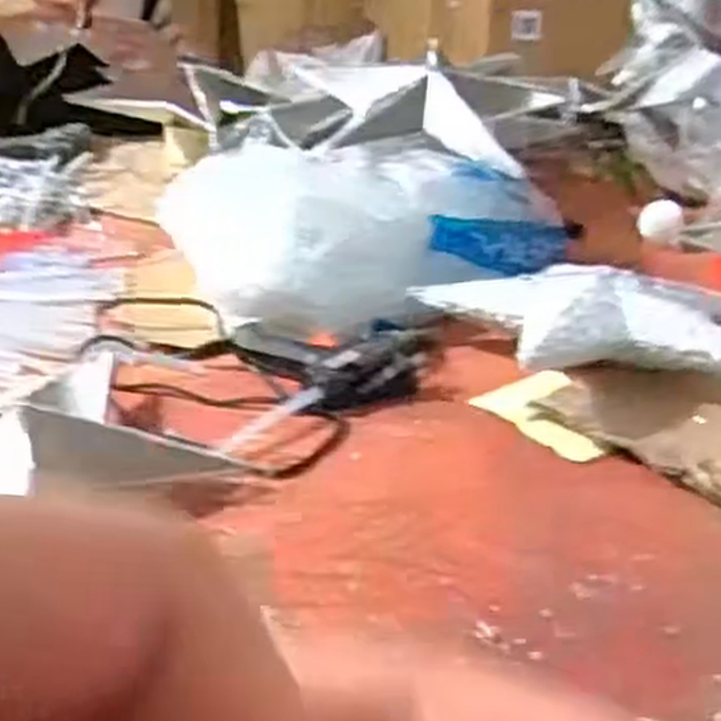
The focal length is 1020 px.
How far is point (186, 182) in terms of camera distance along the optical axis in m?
0.90

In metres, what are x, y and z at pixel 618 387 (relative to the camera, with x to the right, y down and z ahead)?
(0.183, 0.020, 0.743)

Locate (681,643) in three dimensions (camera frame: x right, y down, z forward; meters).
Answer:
(0.155, 0.137, 0.498)

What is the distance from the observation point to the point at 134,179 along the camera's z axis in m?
1.06

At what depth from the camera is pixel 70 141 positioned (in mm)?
1110

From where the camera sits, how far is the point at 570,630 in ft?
1.66

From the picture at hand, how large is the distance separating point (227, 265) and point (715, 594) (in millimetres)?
459

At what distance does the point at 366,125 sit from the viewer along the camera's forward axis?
34.93 inches

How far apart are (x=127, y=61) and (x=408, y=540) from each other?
821 millimetres

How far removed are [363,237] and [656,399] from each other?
23.9cm

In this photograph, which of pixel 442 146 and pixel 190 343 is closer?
pixel 190 343

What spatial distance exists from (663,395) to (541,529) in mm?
195

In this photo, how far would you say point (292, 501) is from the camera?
0.60m

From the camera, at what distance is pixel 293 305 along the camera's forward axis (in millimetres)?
754

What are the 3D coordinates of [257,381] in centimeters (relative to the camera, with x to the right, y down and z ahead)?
(-7.4, 1.5, 73.4)

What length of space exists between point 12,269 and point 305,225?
0.28 m

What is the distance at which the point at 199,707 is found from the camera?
92 millimetres

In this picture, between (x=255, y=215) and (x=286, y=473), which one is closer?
(x=286, y=473)

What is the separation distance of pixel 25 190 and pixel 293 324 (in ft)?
1.35

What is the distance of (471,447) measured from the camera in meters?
0.65

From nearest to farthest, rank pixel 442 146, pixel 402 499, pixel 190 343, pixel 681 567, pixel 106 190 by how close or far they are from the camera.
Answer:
pixel 681 567, pixel 402 499, pixel 190 343, pixel 442 146, pixel 106 190

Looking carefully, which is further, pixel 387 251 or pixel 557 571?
pixel 387 251

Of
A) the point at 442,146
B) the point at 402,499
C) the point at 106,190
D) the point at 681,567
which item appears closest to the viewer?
the point at 681,567
